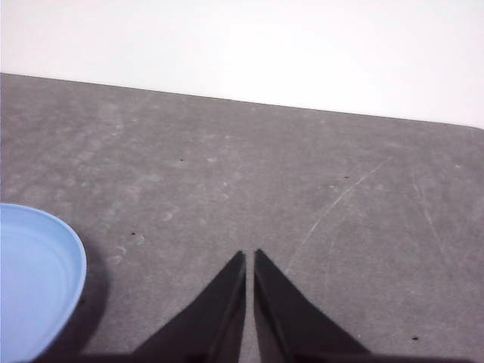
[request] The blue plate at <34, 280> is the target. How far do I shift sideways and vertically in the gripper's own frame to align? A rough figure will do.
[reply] 0.16 metres to the left, 0.09 metres down.
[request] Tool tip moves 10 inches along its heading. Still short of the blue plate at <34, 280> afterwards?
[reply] Nope.
